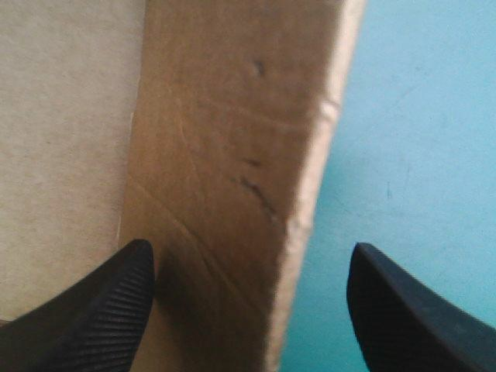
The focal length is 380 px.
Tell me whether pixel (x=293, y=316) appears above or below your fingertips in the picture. below
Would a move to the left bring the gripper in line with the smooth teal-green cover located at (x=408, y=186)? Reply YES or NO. NO
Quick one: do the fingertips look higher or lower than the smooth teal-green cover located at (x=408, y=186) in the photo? lower
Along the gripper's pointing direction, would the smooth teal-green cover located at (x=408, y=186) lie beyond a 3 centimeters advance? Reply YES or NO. YES
